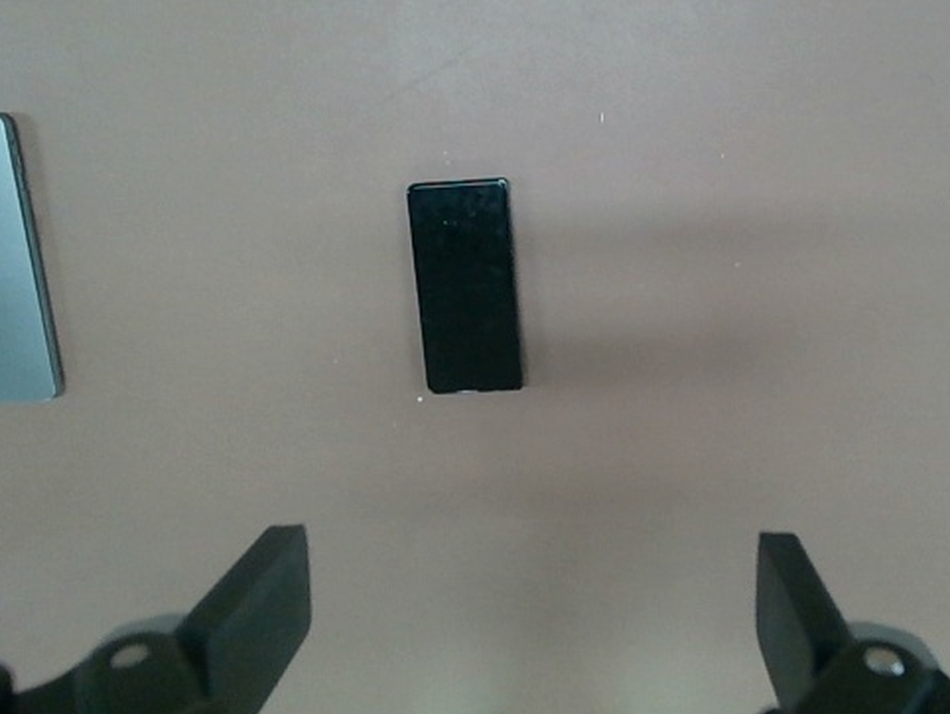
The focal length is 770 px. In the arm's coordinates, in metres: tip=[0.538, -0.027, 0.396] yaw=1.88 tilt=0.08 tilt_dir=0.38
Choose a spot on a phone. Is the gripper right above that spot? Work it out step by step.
Phone: pixel (460, 219)
Spot straight below the gripper: (566, 243)
Gap right in the picture ~ -0.076 m
Gap up in the picture ~ 0.020 m
Picture right, in the arm's axes = (cos(yaw), sin(yaw)) = (cos(1.88), sin(1.88)) = (-0.304, 0.953)
Picture up, in the arm's axes = (-sin(yaw), cos(yaw)) = (-0.953, -0.304)
Move = gap right * picture right + gap up * picture up = -0.076 * (-0.304, 0.953) + 0.020 * (-0.953, -0.304) = (0.004, -0.079) m
Target = tip + move = (0.538, -0.027) + (0.004, -0.079) = (0.542, -0.106) m
Distance to move = sqrt(0.004**2 + (-0.079)**2) = 0.079 m
Lined up (within 0.02 m)? 0.079 >= 0.02, so no
